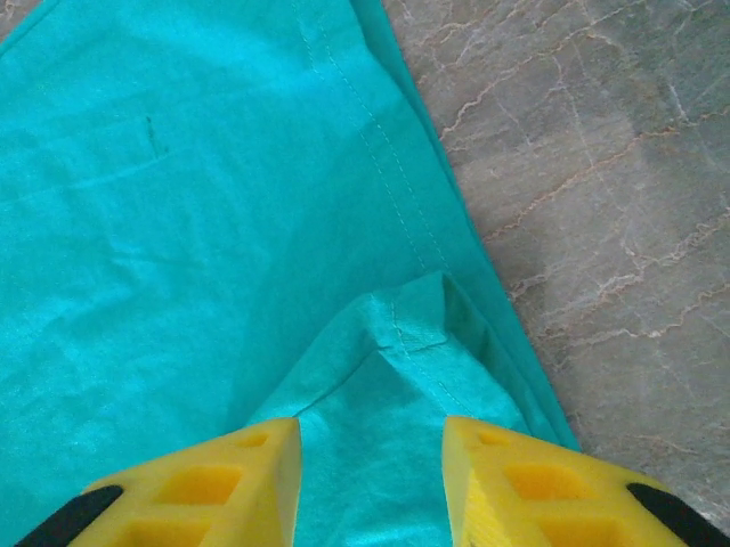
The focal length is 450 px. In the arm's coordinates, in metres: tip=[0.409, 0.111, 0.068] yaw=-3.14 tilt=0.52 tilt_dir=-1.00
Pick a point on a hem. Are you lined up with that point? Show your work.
Hem: pixel (413, 203)
Where the gripper would land: (409, 388)
Error right in the picture ≈ -0.001 m
Error up in the picture ≈ 0.054 m
Picture right, in the arm's axes = (cos(yaw), sin(yaw)) = (cos(-3.14), sin(-3.14)) = (-1.000, -0.002)
Picture up, in the arm's axes = (-sin(yaw), cos(yaw)) = (0.002, -1.000)
Move = error right × picture right + error up × picture up = -0.001 × (-1.000, -0.002) + 0.054 × (0.002, -1.000) = (0.001, -0.054) m
Goal = tip + move = (0.409, 0.111) + (0.001, -0.054) = (0.410, 0.057) m
Length of the move = √(0.001² + (-0.054)²) = 0.054 m
Lined up (within 0.02 m)? 0.054 ≥ 0.02, so no
